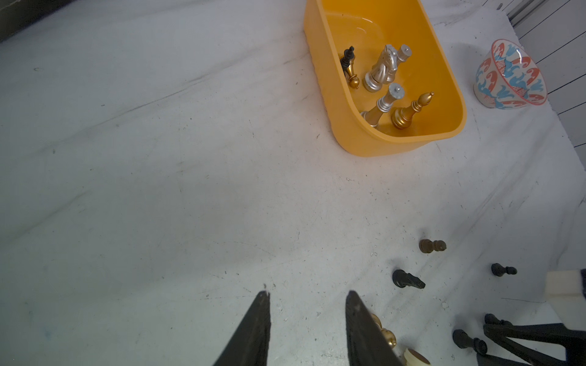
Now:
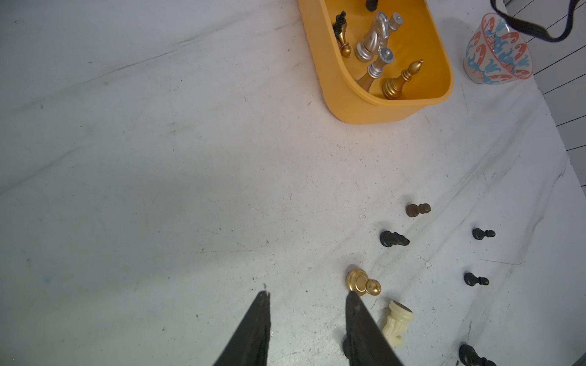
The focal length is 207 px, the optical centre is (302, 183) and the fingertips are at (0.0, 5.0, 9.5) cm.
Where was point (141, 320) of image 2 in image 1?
out of view
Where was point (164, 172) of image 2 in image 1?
[170, 214]
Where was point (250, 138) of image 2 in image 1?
[258, 174]
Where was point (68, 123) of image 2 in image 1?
[78, 167]
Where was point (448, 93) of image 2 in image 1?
[460, 127]
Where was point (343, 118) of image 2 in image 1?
[352, 150]
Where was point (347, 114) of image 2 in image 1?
[355, 147]
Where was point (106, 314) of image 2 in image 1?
out of view
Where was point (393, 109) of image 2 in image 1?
[401, 144]
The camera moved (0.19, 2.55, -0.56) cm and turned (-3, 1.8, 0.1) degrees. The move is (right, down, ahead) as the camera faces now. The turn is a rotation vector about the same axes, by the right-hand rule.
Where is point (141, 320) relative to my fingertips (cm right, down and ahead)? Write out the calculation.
Same point in image 1: out of view, so can't triangulate
Depth by eye ≈ 15.8 cm
Right of the camera ≈ -12.5 cm
Down from the camera ≈ 9.8 cm
From the fingertips = (right, down, depth) − fingertips = (-12.5, 9.8, 15.8) − (0.0, 5.0, 9.5) = (-12.5, 4.8, 6.3) cm
Between the fingers? no
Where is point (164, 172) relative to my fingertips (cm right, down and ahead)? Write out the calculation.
Same point in image 1: (170, 214)
Lens distortion: small, but non-square pixels can throw off triangulation
Depth by eye ≈ 18.5 cm
Right of the camera ≈ -12.5 cm
Down from the camera ≈ -0.9 cm
From the fingertips = (right, down, depth) − fingertips = (-12.5, -0.9, 18.5) − (0.0, 5.0, 9.5) = (-12.5, -5.9, 9.0) cm
Between the fingers? no
